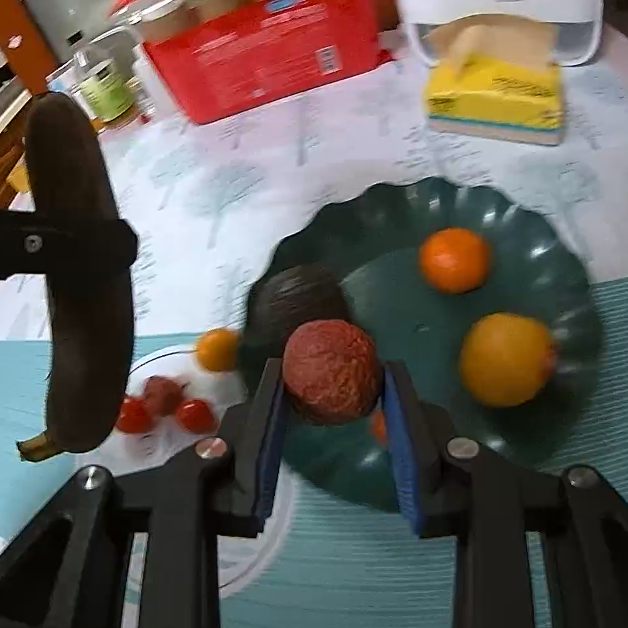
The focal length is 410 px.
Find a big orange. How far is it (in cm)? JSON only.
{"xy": [453, 259], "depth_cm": 25.2}
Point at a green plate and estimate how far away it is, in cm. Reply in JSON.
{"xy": [368, 241], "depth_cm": 31.4}
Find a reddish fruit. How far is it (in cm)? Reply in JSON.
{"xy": [194, 415], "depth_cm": 25.0}
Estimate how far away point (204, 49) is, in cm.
41.9
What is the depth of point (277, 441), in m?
0.09
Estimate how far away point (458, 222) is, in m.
0.30
